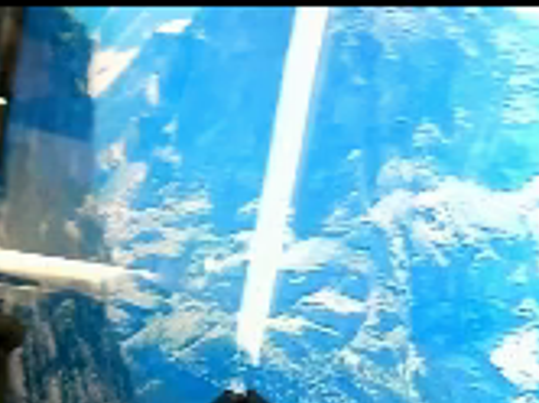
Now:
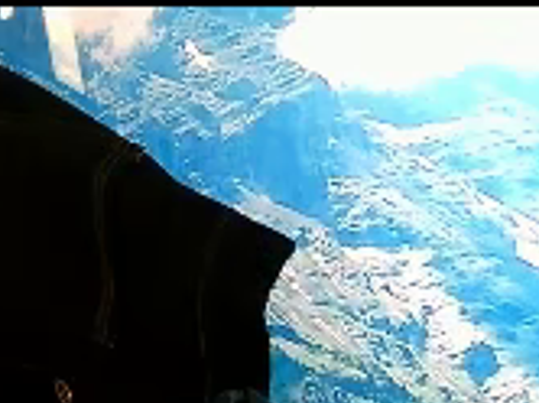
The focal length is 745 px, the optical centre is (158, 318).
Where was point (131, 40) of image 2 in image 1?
out of view
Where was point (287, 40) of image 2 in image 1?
out of view
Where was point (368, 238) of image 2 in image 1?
out of view
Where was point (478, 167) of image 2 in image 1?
out of view
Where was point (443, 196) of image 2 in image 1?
out of view
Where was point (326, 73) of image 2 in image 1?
out of view
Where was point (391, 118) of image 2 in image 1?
out of view
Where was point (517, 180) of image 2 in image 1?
out of view
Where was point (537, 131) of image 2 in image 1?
out of view
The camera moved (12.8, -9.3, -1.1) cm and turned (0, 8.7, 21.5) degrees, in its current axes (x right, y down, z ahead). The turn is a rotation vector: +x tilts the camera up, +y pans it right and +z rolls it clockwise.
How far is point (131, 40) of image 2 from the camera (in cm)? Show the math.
Same point in image 1: out of view, so can't triangulate
Estimated depth ≈ 55.0 cm
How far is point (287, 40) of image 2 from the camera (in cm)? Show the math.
Same point in image 1: out of view, so can't triangulate
Estimated depth ≈ 47.1 cm
